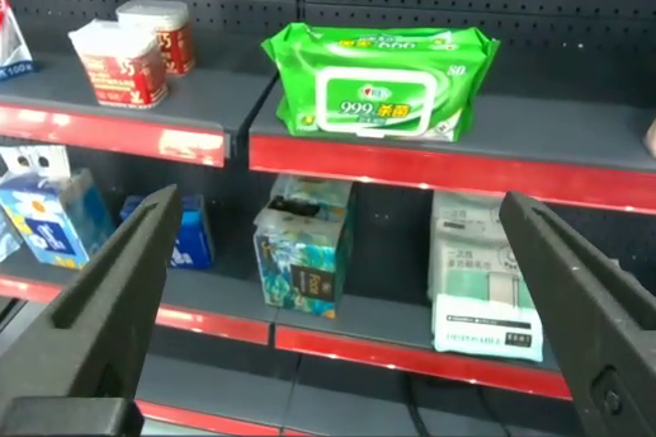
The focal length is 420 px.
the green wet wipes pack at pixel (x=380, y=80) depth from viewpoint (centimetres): 40.1
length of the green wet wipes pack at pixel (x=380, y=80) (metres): 0.196
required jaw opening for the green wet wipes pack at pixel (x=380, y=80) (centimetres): 10.8
